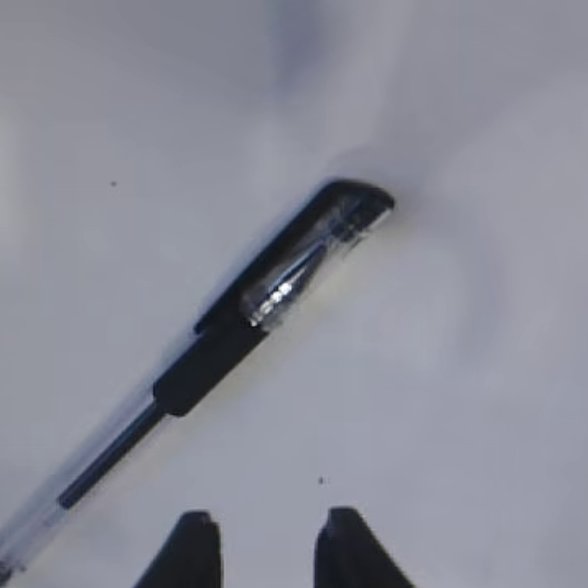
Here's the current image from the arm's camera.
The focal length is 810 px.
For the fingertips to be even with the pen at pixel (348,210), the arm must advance 55 mm.
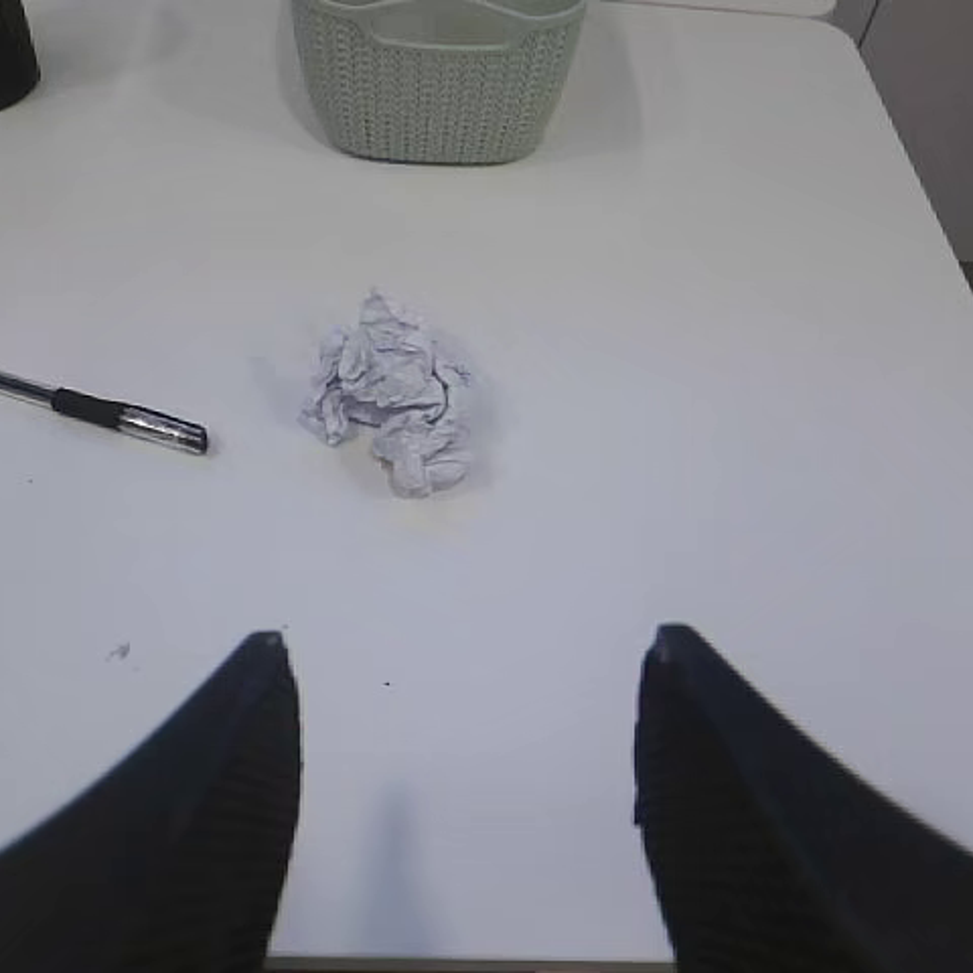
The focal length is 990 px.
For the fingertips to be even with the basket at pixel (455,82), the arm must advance 428 mm.
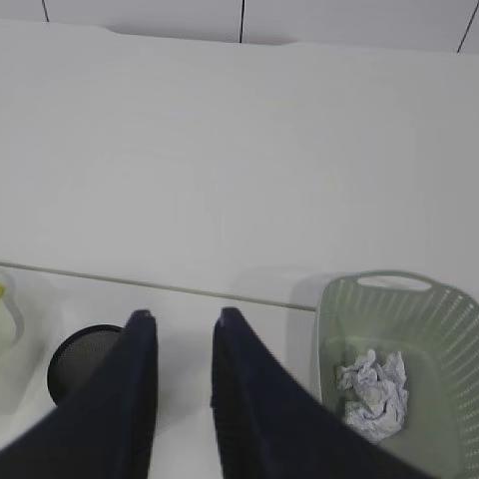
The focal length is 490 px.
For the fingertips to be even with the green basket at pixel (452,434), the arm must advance 226 mm.
